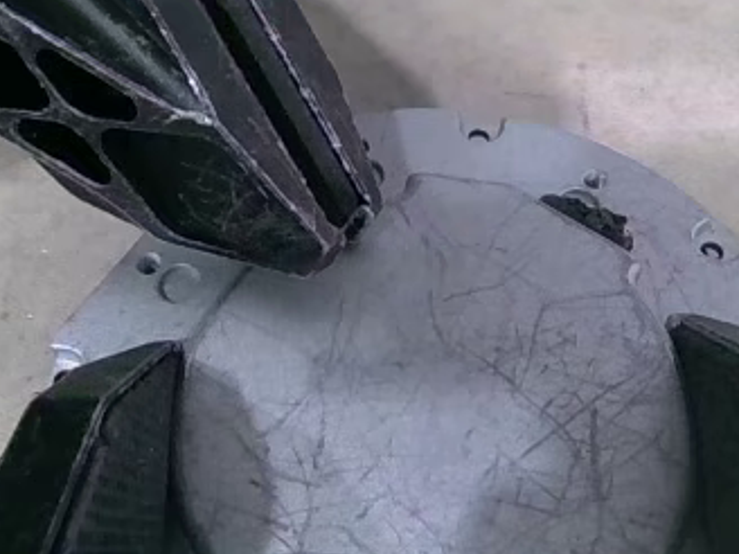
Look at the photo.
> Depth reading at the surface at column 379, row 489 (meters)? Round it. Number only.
0.10
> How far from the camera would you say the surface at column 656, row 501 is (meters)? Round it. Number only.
0.09
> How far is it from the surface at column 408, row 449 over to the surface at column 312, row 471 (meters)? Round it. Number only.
0.01
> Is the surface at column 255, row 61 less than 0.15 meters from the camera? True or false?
True.
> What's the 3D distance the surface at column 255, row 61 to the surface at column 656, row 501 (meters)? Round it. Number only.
0.06
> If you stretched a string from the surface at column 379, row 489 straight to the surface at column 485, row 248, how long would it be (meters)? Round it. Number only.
0.03
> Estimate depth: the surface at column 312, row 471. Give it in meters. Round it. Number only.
0.10
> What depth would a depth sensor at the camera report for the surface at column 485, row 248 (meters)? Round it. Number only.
0.11
